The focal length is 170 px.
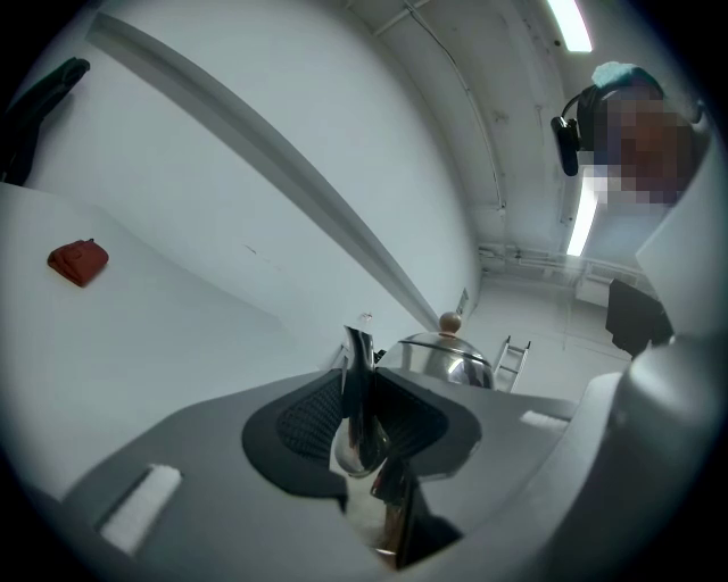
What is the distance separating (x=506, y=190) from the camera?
5.515 ft

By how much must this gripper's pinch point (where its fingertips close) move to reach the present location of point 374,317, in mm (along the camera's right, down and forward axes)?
(94, 188, 1340)

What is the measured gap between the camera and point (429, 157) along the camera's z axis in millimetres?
1303

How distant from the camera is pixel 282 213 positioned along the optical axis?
2.674 ft

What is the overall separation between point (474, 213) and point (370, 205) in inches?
81.98

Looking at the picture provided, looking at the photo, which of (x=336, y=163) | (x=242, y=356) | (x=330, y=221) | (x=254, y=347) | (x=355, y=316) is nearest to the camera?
(x=242, y=356)

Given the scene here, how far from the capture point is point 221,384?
0.708ft

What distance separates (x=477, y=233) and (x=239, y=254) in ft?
10.227

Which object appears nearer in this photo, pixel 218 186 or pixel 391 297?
pixel 218 186

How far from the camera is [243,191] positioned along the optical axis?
0.664m

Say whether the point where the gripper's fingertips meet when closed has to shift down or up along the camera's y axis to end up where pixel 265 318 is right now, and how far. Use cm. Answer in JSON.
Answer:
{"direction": "down", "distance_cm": 8.2}

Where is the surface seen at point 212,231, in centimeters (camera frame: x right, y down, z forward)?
(-69.0, -26.7, 61.5)

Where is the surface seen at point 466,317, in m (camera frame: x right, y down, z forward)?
(1.956, 0.531, 2.917)

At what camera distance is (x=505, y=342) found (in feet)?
7.958

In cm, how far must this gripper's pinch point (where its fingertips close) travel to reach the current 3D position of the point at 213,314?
55.4

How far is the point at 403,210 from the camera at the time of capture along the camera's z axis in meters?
1.207

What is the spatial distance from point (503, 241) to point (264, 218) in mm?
3025

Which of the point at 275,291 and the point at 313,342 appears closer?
the point at 275,291

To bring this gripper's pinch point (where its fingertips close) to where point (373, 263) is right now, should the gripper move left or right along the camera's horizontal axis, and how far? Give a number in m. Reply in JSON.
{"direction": "right", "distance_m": 0.076}

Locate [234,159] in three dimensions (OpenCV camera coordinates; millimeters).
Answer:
(-611, -623, 588)

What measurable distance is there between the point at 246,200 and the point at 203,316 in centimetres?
61.2

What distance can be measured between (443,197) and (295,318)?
178.0 cm

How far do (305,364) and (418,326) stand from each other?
5.663 ft

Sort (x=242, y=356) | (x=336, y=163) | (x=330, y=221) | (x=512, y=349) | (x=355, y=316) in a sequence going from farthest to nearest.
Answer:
(x=512, y=349), (x=355, y=316), (x=330, y=221), (x=336, y=163), (x=242, y=356)

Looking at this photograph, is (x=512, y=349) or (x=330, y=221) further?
(x=512, y=349)

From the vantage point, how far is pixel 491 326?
272.7 cm

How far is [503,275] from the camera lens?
295.8cm
